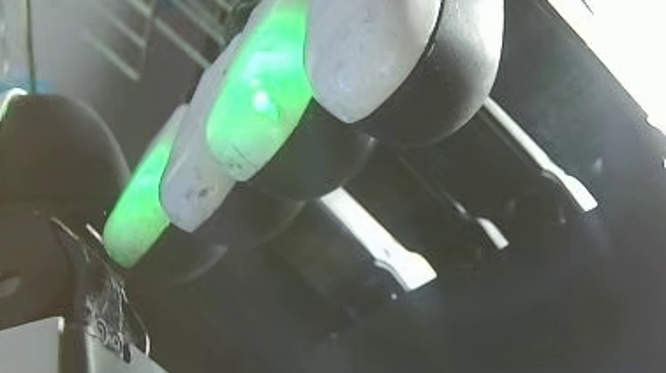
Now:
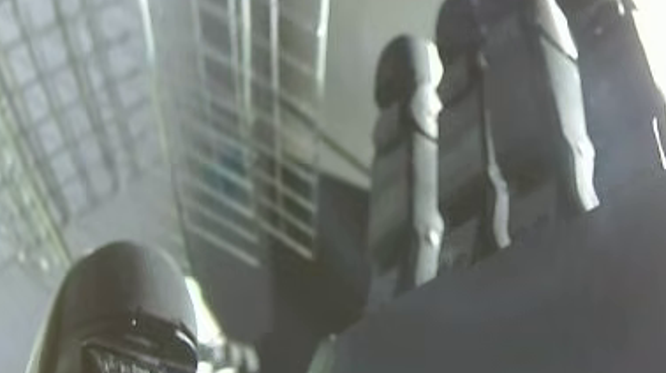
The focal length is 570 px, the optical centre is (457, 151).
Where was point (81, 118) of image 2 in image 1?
out of view
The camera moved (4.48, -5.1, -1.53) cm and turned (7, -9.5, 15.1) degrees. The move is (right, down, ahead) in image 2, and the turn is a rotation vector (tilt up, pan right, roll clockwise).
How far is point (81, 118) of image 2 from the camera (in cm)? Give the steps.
In image 1: out of view, so can't triangulate
Estimated depth ≈ 35.9 cm
